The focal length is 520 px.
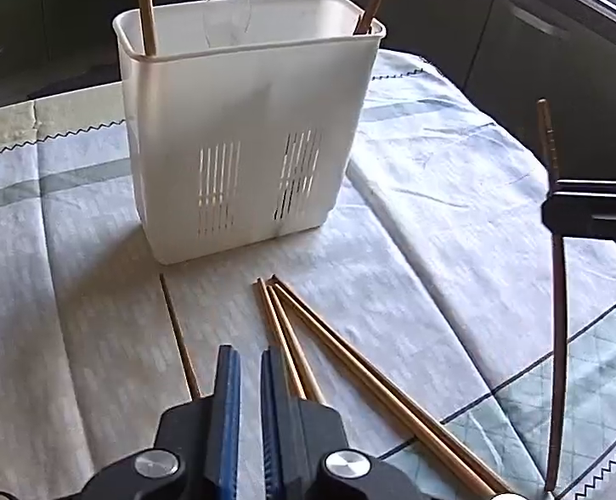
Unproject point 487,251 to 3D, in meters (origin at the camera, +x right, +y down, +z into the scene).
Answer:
(0.143, 0.002, 0.400)

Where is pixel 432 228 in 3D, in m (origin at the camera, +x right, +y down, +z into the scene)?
(0.099, -0.016, 0.405)

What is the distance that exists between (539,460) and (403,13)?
976mm

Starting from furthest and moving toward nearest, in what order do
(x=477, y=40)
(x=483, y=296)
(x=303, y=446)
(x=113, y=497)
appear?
1. (x=477, y=40)
2. (x=483, y=296)
3. (x=303, y=446)
4. (x=113, y=497)

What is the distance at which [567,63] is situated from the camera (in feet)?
2.693

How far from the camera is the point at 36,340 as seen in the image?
0.284 metres

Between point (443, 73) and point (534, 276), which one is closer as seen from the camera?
point (534, 276)

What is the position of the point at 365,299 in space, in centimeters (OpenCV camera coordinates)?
(3.9, 3.3, 34.9)

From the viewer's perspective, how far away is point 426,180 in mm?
445

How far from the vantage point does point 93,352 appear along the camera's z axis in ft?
0.943

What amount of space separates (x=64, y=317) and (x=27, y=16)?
5.257 ft

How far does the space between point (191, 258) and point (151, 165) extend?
92mm

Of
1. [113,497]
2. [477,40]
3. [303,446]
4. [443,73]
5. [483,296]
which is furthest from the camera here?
[443,73]

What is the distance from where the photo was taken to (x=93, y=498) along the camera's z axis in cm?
6.9

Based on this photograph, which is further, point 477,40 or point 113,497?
point 477,40

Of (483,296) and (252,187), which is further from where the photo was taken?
(483,296)

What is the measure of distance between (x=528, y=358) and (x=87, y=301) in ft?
0.974

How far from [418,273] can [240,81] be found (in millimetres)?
195

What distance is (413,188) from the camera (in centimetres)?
43.3

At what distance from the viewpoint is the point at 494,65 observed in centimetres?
93.6

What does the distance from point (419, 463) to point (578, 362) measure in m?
0.153

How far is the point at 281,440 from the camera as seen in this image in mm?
91

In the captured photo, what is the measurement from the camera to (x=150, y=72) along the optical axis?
225mm
